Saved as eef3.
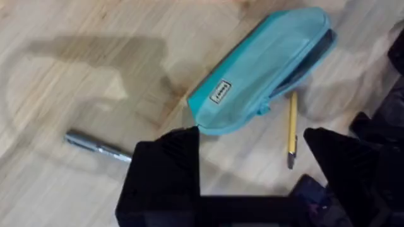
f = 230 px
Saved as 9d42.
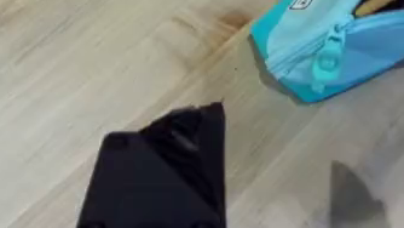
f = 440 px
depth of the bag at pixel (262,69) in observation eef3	29.6 cm
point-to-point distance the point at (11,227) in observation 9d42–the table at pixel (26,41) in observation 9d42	13.4 cm
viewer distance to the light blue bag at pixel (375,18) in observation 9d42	26.0 cm
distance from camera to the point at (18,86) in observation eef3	27.3 cm
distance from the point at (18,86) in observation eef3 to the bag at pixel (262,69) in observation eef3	29.8 cm
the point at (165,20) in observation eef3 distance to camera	31.5 cm
